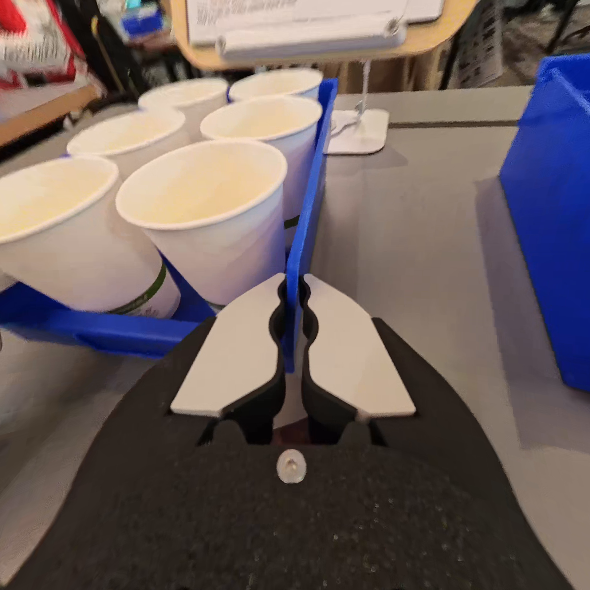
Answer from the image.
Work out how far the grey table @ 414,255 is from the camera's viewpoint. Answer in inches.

I'd say 9.4 inches.

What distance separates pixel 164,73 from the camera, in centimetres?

Its depth is about 317.0 centimetres.

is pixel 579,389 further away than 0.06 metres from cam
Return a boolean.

true

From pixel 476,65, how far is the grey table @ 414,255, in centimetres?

approx 228.4 centimetres

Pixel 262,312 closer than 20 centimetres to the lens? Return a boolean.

true

